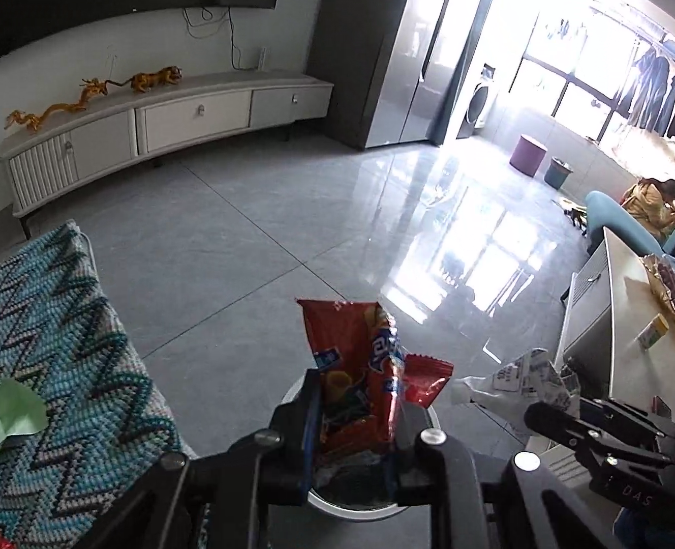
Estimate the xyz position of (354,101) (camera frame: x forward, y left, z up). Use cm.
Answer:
(170.2, -9.2, 105.9)

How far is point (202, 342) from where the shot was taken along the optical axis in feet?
2.41

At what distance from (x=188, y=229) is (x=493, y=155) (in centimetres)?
299.6

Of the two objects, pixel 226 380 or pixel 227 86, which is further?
pixel 227 86

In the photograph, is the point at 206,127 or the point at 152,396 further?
the point at 206,127

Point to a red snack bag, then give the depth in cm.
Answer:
(353, 360), 10.8 cm

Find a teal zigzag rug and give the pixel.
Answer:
(48, 335)

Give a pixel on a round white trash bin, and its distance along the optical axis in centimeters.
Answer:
(351, 513), 30.9 centimeters

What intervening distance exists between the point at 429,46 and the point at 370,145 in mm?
817

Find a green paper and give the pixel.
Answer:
(2, 406)

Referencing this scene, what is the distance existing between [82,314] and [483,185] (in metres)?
2.29

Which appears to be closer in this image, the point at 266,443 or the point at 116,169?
the point at 266,443

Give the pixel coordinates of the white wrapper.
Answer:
(531, 380)

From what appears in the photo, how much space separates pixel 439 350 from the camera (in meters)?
0.87

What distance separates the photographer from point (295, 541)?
0.44 m

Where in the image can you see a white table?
[627, 319]

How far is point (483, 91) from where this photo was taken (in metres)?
2.56

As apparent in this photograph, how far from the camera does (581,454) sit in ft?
0.37

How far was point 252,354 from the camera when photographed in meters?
0.74

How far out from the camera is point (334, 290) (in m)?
0.96

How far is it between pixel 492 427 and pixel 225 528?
0.87m

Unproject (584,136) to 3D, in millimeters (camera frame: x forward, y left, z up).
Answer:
(2443, -2754, 1631)

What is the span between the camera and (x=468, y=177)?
6.659 ft
